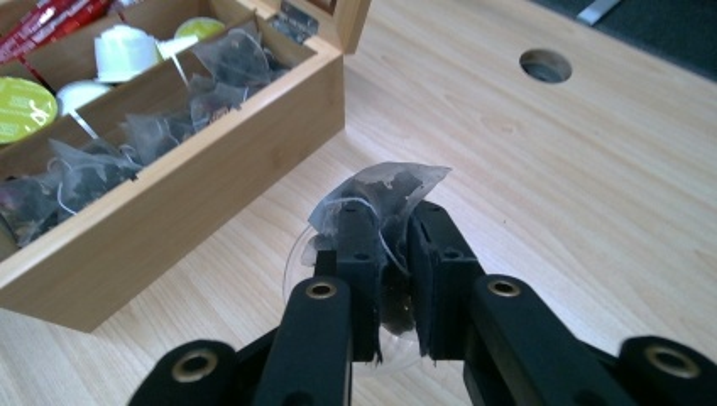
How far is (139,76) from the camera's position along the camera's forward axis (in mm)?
232

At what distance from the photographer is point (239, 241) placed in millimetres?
258

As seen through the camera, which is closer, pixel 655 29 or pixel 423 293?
pixel 423 293

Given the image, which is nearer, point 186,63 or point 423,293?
point 423,293

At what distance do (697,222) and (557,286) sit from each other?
0.128 m

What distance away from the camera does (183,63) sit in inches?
9.73

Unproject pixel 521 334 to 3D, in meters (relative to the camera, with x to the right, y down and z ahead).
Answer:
(0.026, 0.021, 0.057)

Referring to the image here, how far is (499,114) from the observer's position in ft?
1.058

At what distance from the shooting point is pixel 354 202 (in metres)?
0.102

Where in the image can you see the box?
(181, 198)

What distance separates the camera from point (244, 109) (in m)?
0.219

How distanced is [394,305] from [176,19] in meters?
0.305

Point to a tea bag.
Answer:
(384, 193)

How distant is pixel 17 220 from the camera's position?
0.195 metres

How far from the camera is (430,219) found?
9.4 cm

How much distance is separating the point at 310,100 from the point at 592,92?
0.266 meters

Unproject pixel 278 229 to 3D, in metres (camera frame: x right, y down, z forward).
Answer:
(-0.057, 0.019, 0.263)

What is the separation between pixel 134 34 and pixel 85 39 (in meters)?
0.038

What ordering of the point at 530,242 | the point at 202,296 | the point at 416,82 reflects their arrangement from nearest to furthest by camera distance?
the point at 202,296 < the point at 530,242 < the point at 416,82
